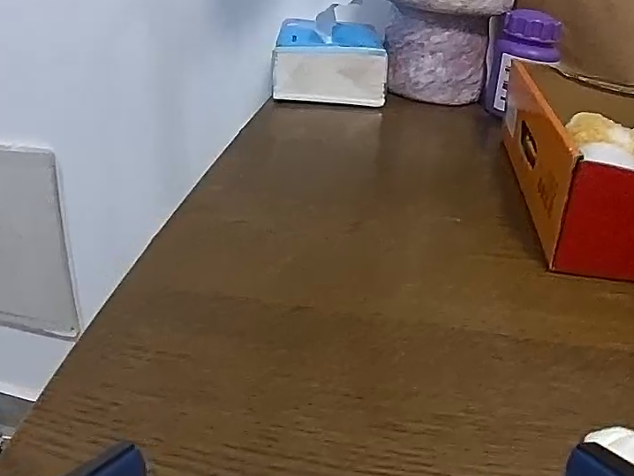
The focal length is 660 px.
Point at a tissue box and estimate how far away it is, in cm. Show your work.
Location: (324, 62)
Edge pixels: (274, 52), (387, 60)
Size in pixels = √((387 − 274)² + (60 − 52)²) = 113 px
Real size ≈ 10.2 cm
Distance = focal length × real size / size in pixels = 660 × 10.2 / 113 = 59.6 cm
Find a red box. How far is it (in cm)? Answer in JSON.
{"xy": [604, 221], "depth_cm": 34.9}
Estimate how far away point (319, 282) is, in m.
0.346
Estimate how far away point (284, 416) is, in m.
0.262
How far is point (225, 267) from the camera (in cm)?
35.0
